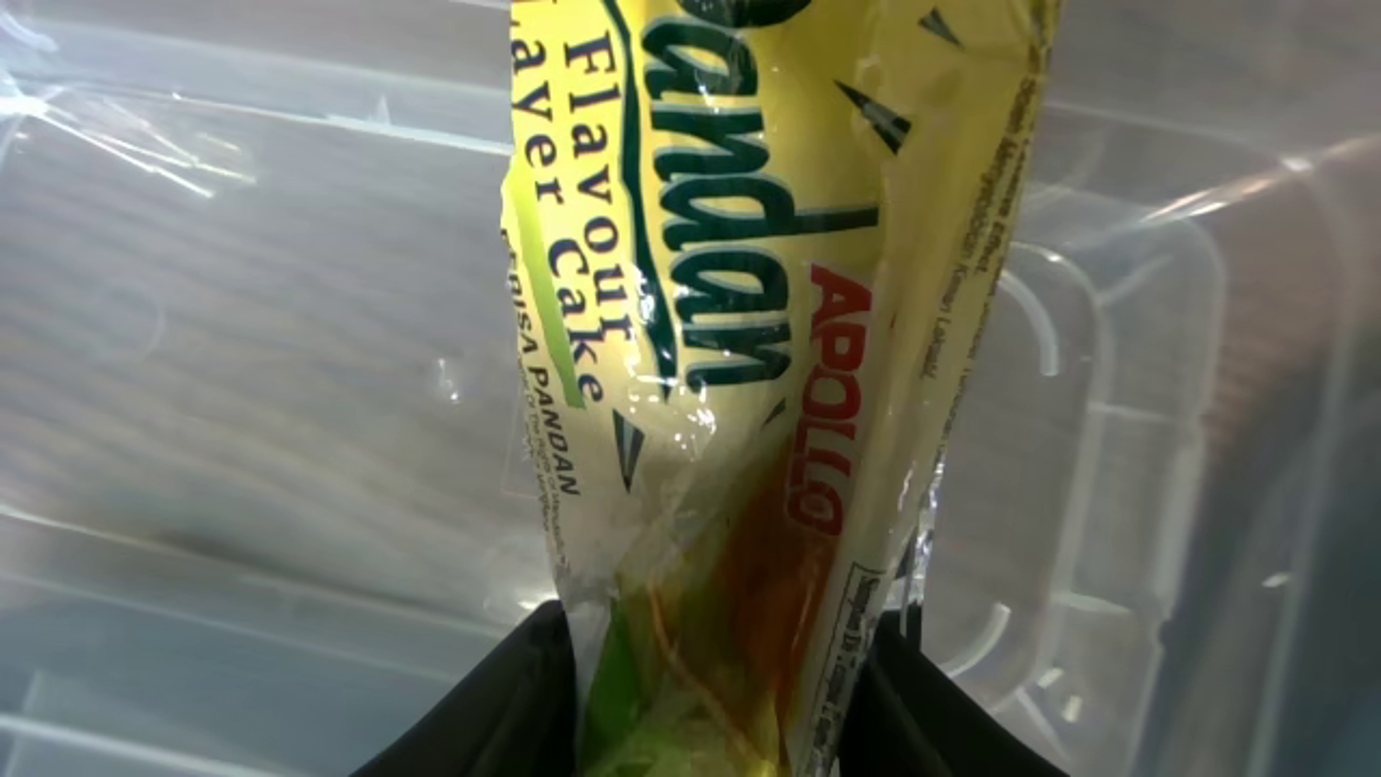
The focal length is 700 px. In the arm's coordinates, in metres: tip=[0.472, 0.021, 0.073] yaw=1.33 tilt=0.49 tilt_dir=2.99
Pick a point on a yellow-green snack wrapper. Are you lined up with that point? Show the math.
Yellow-green snack wrapper: pixel (773, 143)
Going straight down, the gripper lands at: (705, 538)
Gap right in the image ≈ 0.009 m
Gap up in the image ≈ 0.053 m
Image right, in the arm's axes = (cos(yaw), sin(yaw)) = (cos(1.33), sin(1.33)) = (0.238, 0.971)
Image up, in the arm's axes = (-sin(yaw), cos(yaw)) = (-0.971, 0.238)
Move = gap right · image right + gap up · image up = 0.009 · (0.238, 0.971) + 0.053 · (-0.971, 0.238) = (-0.049, 0.021) m
Goal = tip + move = (0.472, 0.021) + (-0.049, 0.021) = (0.423, 0.042) m
Length of the move = √((-0.049)² + 0.021²) = 0.053 m
Lined up (within 0.02 m)? 0.053 ≥ 0.02, so no
